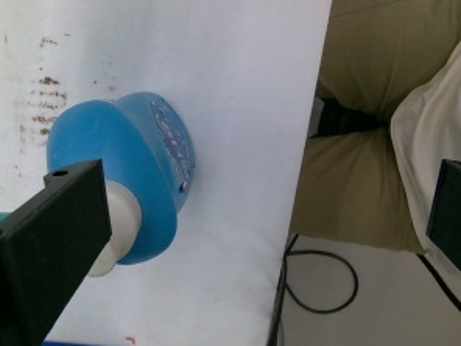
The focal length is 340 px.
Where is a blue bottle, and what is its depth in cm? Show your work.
Pixel: (130, 131)
Edge pixels: (97, 101), (159, 253)
Size in pixels = sqrt((159 - 97)^2 + (253 - 101)^2) = 164 px
True size ≈ 7.9 cm
Depth = focal length * true size / size in pixels = 340 * 7.9 / 164 = 16.4 cm
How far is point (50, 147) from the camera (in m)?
0.161
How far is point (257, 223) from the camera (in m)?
0.341
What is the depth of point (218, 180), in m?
0.328
